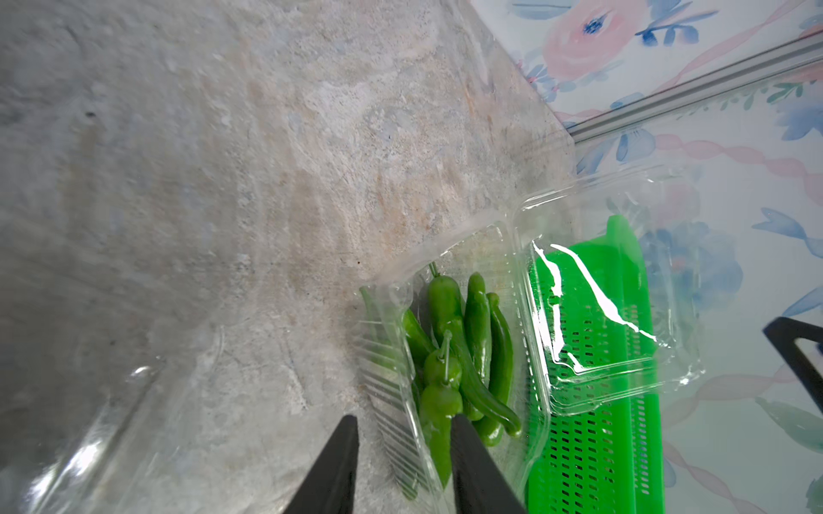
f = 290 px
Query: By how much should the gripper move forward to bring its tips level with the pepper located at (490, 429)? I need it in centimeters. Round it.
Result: 5cm.
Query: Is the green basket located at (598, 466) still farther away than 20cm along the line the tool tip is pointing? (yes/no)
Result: No.
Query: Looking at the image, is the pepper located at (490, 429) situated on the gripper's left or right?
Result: Right.
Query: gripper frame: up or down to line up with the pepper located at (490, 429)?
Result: Down.
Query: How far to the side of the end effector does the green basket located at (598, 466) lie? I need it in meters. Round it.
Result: 0.17m right.
